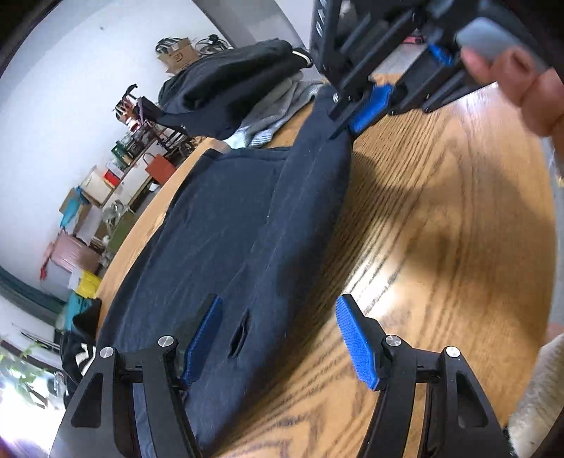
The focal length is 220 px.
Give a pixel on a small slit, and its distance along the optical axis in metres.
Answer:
(238,333), 0.156 metres

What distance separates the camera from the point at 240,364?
13.4cm

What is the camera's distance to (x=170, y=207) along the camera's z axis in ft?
1.147

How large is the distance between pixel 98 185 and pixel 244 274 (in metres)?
2.369

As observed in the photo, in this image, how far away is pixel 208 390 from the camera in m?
0.140

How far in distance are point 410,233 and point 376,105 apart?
0.303ft

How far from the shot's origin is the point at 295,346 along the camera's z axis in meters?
0.139

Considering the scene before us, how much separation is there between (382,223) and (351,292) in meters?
0.059

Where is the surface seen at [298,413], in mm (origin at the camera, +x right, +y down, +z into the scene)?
(13, 114, 110)

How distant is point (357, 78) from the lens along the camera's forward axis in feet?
0.292

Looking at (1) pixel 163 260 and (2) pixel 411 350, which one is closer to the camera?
(2) pixel 411 350

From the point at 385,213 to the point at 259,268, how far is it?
0.112 m

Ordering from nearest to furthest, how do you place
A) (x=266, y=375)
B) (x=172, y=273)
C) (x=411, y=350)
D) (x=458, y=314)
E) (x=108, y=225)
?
1. (x=411, y=350)
2. (x=458, y=314)
3. (x=266, y=375)
4. (x=172, y=273)
5. (x=108, y=225)

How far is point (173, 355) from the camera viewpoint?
6.7 cm

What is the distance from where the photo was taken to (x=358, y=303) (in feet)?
0.439

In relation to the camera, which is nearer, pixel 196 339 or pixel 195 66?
pixel 196 339

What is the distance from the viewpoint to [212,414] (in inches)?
4.89

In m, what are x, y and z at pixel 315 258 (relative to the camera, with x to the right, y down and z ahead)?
(0.024, 0.012, 0.144)
